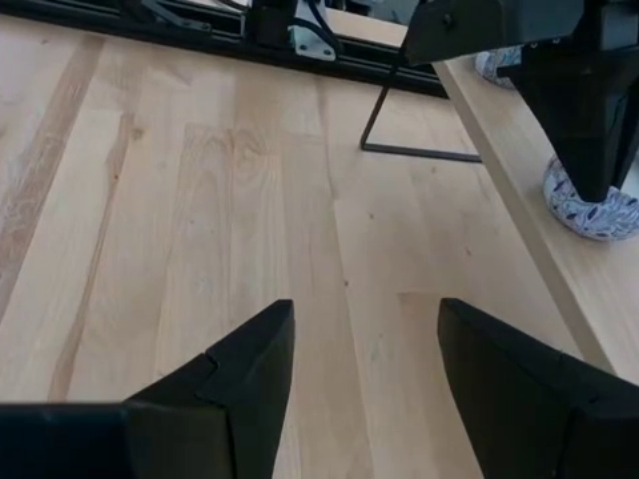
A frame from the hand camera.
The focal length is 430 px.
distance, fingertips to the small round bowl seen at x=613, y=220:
0.17 meters
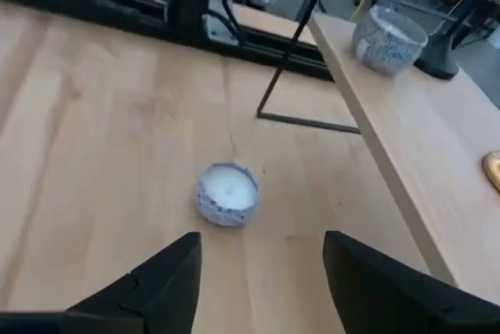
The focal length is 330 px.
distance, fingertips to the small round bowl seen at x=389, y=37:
0.26 meters
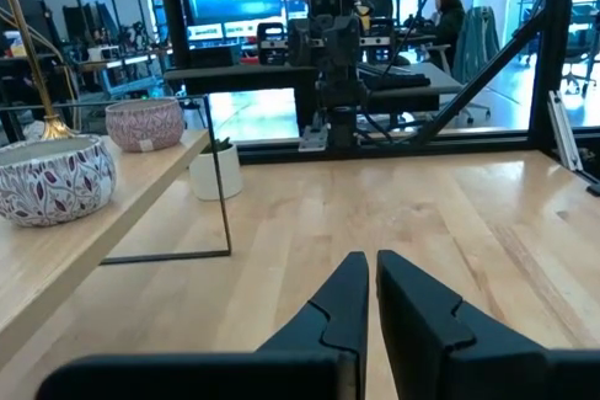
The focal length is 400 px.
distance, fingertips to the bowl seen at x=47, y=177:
0.18 meters
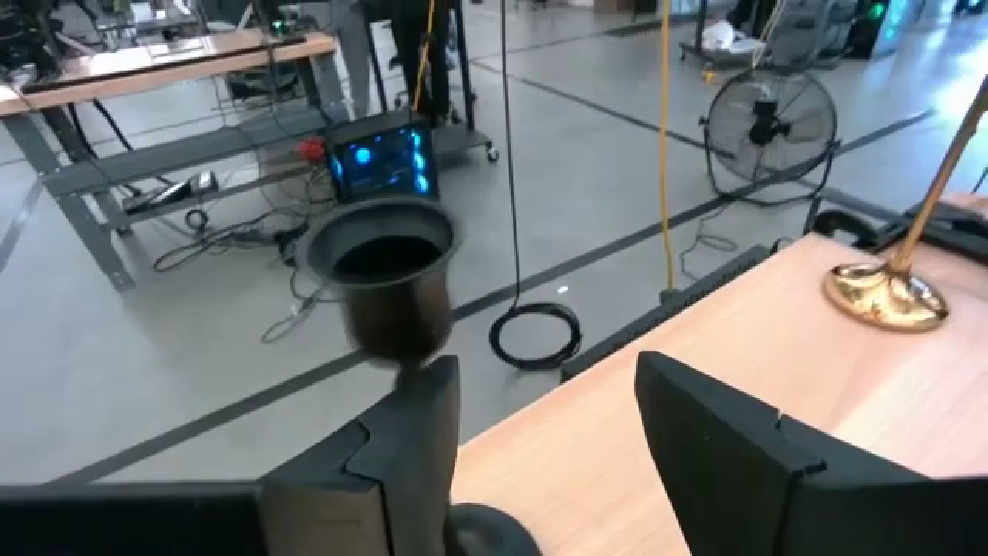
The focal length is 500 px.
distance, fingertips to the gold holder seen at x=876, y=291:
0.31 meters
